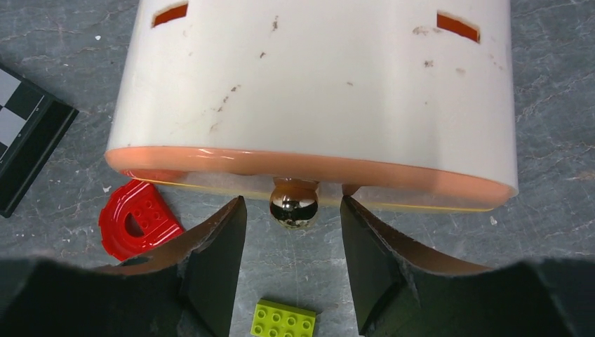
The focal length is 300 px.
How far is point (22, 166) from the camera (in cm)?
36.1
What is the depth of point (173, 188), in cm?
36.2
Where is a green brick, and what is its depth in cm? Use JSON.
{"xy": [284, 319], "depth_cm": 31.4}
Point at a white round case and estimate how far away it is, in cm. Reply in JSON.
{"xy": [316, 84], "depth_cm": 10.1}
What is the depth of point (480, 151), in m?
0.110
